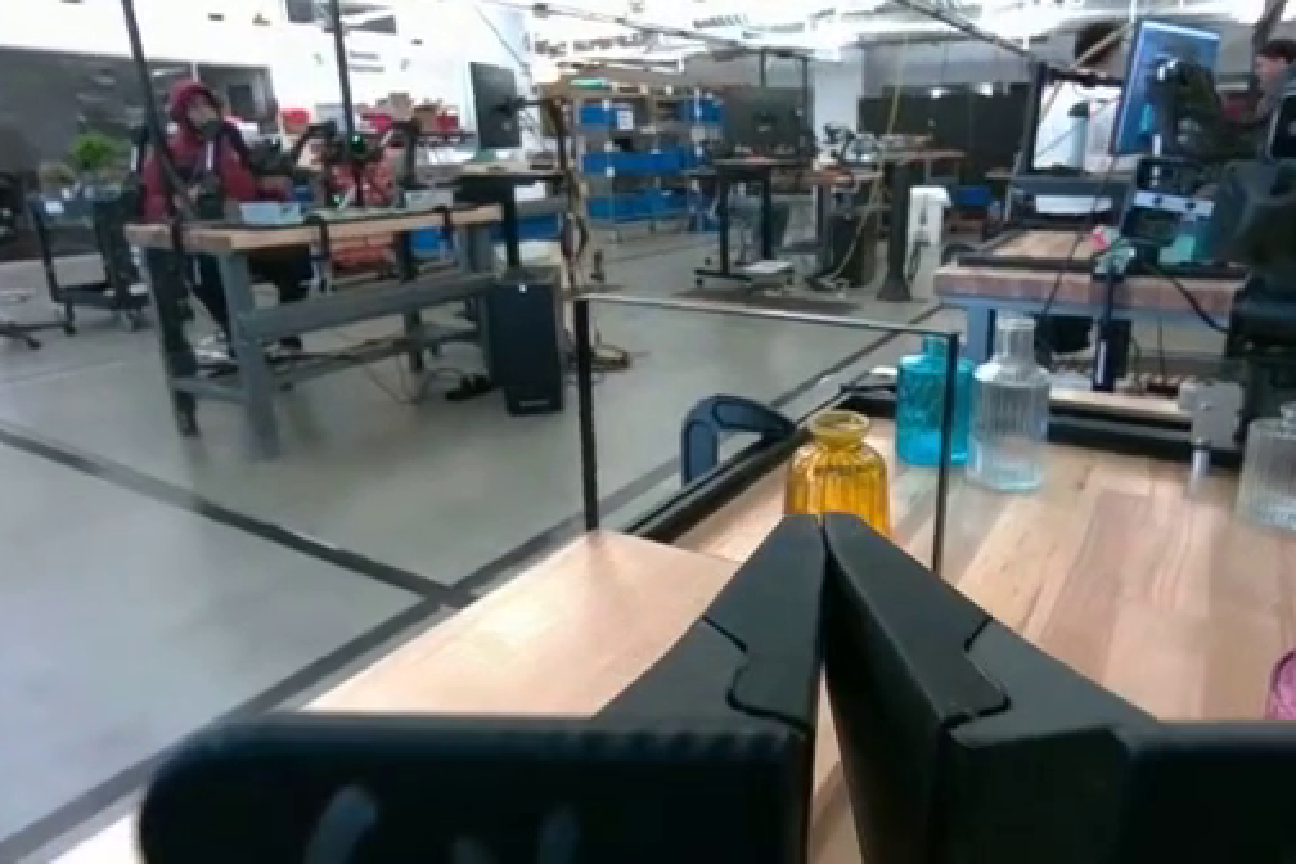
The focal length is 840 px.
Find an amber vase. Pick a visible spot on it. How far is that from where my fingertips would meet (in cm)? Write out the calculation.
Where the fingertips would meet: pixel (828, 554), depth: about 11.0 cm
Amber vase: pixel (839, 469), depth: about 45.2 cm
Forward = object depth - fingertip depth = 45.2 - 11.0 = 34.2 cm
Right of the fingertips: about 3.8 cm
Down from the fingertips: about 1.4 cm
Total distance = sqrt(forward^2 + right^2 + down^2) = sqrt(34.2^2 + 3.8^2 + 1.4^2) = 34.4 cm
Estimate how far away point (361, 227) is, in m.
3.226
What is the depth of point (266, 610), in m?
2.147
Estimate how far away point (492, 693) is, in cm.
33.8
